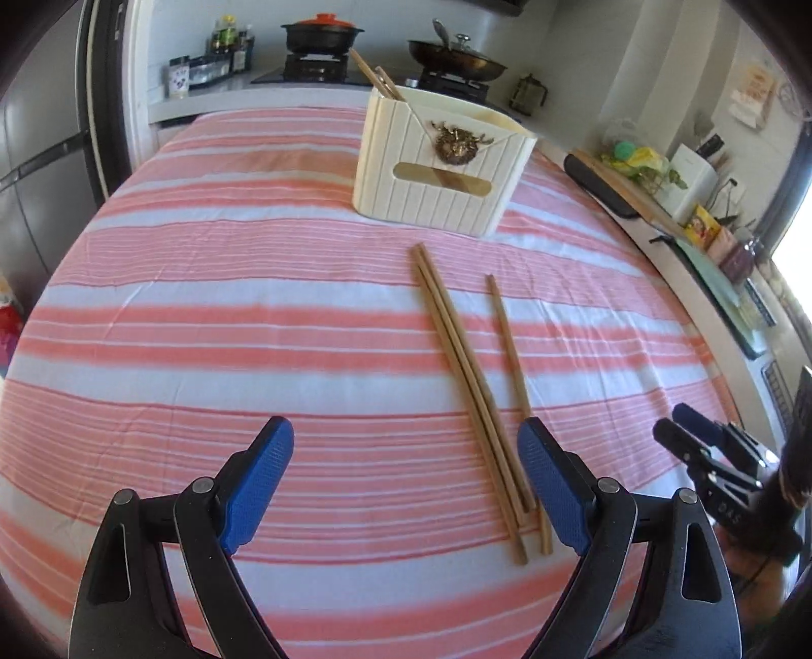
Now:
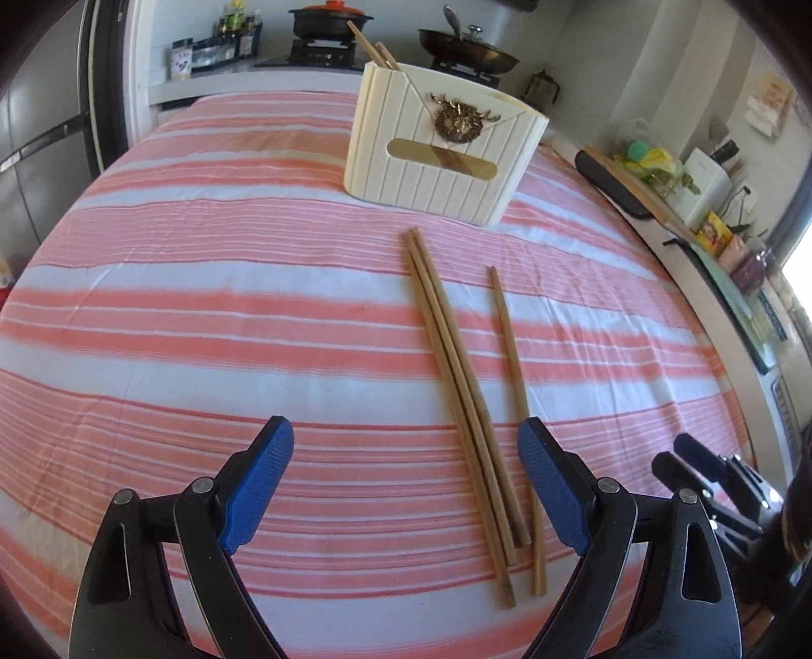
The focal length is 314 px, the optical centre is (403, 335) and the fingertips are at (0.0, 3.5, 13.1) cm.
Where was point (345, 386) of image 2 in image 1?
[373, 383]
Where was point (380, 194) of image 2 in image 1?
[387, 212]
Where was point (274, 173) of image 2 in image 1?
[286, 194]
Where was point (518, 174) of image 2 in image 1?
[511, 188]
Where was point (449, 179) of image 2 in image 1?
[449, 197]
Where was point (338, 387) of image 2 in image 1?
[367, 384]
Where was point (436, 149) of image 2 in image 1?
[436, 171]
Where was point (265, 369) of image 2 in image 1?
[304, 372]
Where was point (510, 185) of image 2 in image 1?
[504, 199]
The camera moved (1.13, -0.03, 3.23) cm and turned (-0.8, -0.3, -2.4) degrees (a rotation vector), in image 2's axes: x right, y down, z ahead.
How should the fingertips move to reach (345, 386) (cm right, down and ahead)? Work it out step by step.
Match in image 1: (373, 383)
Lens distortion: small
With the camera's turn undone = (373, 383) rotated by (0.8, 0.3, 2.4) degrees = (373, 377)
Parallax in x = 373 − 345 = 28 px
Pixels from centre = 373 − 403 = -30 px
Depth = (focal length × move right − pixels from centre × move ahead) ÷ parallax = (314 × 1.13 − (-30) × 3.23) ÷ 28 = (354.82 − (-96.9)) ÷ 28 = 451.72 ÷ 28 = 16.1 cm
Right of the camera = (x − centre x) × depth ÷ focal length = (345 − 403) × 16.1 ÷ 314 = -3.0 cm
Down from the camera = (y − centre y) × depth ÷ focal length = (386 − 335) × 16.1 ÷ 314 = 2.6 cm
Offset = (right, down, depth) − fingertips = (-3.0, 2.6, 16.1) − (0.0, 3.5, 13.1) = (-3.0, -0.9, 3.0) cm
If I closed now, would that point be between the fingertips? no
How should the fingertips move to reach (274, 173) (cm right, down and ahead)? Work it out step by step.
Match in image 1: (286, 194)
Lens distortion: too large to triangulate
Depth by eye ≈ 26.2 cm
Right of the camera ≈ -12.8 cm
Down from the camera ≈ -16.1 cm
Offset = (right, down, depth) − fingertips = (-12.8, -16.1, 26.2) − (0.0, 3.5, 13.1) = (-12.8, -19.6, 13.1) cm
If I closed now, would that point be between the fingertips? no
